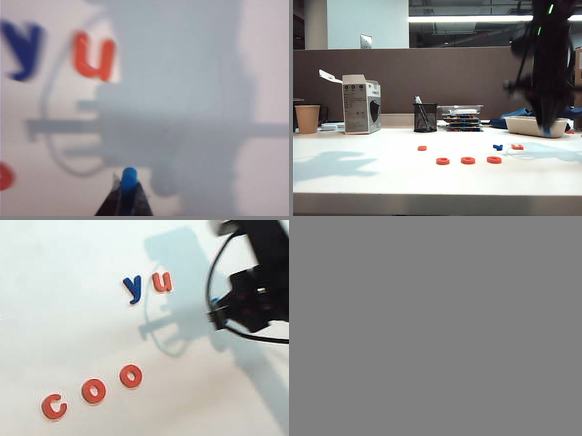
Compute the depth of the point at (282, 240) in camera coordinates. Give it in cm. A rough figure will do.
Around 41 centimeters.
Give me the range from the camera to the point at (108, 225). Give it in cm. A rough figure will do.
Around 53 centimeters.
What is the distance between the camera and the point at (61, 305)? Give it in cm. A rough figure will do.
The camera is 48 centimeters from the point at (61, 305).
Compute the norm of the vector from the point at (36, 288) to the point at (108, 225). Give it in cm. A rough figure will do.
That's roughly 12 centimeters.
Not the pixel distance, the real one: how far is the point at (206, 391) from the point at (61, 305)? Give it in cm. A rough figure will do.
roughly 20 centimeters
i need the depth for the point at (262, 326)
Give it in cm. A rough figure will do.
Depth: 43 centimeters.
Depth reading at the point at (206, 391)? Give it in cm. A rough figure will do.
It's about 53 centimeters away.
